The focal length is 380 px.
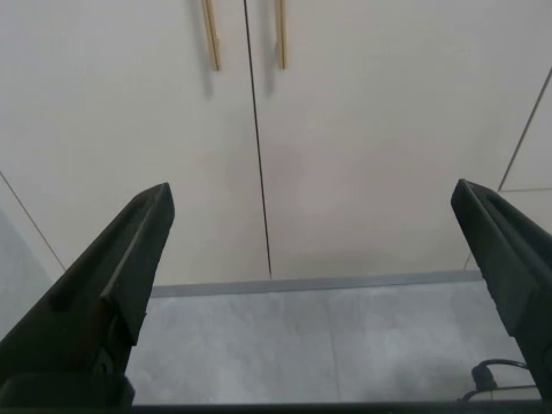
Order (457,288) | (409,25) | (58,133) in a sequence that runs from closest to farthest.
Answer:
(409,25) < (58,133) < (457,288)

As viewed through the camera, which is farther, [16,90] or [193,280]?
[193,280]

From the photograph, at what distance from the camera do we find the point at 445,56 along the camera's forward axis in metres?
0.478

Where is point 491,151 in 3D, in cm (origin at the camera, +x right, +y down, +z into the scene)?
(33.9, -8.8, 57.7)

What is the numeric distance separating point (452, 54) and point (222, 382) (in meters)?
0.687

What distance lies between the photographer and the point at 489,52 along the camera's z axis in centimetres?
47.5

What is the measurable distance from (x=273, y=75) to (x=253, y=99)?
45 mm

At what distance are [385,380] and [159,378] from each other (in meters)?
0.450

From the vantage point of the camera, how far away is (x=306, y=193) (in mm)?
626

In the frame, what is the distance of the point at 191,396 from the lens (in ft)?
2.355

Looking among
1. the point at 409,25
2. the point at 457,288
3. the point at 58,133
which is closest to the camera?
the point at 409,25

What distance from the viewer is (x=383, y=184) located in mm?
617

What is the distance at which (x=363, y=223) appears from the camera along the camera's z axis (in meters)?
0.675

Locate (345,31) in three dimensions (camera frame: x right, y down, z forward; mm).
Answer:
(85, -214, 456)

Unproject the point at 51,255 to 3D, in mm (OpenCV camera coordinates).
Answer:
(-424, 93, 713)

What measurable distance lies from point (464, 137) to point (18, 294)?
785 millimetres

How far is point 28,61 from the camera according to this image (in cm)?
47.5

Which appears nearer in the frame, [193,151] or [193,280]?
[193,151]

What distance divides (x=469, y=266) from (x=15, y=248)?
0.865 metres

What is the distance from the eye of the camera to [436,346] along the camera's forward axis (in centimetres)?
76.3

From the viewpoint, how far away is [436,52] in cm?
47.5

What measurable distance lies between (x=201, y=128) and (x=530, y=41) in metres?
0.449
